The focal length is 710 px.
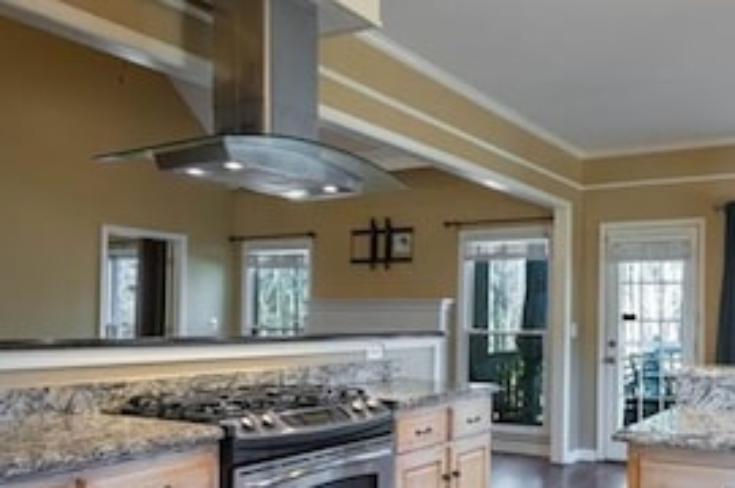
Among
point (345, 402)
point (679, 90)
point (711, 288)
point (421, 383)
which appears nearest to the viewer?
point (345, 402)

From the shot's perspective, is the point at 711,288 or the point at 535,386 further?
the point at 535,386

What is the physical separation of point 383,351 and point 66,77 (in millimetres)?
3411

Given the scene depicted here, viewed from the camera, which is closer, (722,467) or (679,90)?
(722,467)

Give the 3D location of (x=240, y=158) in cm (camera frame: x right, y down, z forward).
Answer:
(-39, -28, 271)

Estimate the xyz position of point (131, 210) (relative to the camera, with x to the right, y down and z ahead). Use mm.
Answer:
(-1729, -220, 6383)

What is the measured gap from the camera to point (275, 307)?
7.62 meters

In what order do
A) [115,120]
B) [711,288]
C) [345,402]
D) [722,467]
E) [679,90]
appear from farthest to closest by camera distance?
[115,120], [711,288], [679,90], [345,402], [722,467]

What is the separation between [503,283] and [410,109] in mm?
2783

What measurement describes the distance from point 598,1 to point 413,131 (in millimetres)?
1286

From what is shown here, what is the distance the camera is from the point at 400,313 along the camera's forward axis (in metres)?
5.04

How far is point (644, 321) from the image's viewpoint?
5.63 m

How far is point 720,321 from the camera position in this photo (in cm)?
500

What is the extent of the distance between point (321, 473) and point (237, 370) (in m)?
0.77

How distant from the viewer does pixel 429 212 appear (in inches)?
266

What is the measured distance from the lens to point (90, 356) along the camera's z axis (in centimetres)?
270

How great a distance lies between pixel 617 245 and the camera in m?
5.82

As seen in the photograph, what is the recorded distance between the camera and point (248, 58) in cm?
283

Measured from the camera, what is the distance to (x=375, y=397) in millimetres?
2987

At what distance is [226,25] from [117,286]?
13.1ft

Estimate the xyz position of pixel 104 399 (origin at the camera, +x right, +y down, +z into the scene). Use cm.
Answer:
(-84, 55, 269)

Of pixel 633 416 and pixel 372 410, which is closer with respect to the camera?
pixel 372 410

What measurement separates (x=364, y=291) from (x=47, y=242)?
2.54 m
